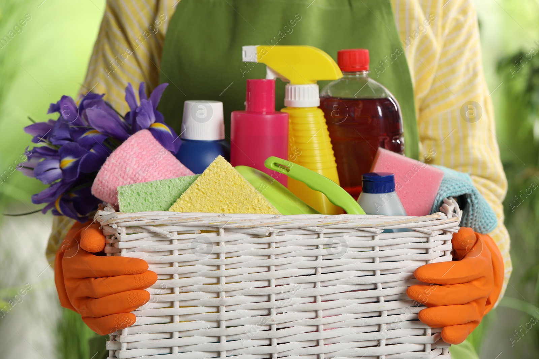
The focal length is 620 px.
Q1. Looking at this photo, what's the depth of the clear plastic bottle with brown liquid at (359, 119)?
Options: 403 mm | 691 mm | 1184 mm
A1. 691 mm

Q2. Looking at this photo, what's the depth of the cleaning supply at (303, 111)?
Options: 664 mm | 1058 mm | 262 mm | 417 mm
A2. 664 mm

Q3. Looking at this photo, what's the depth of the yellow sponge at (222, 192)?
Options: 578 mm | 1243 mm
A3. 578 mm

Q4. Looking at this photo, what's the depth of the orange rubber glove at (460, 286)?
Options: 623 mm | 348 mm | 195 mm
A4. 623 mm

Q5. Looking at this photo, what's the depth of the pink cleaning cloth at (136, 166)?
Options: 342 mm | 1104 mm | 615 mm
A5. 615 mm

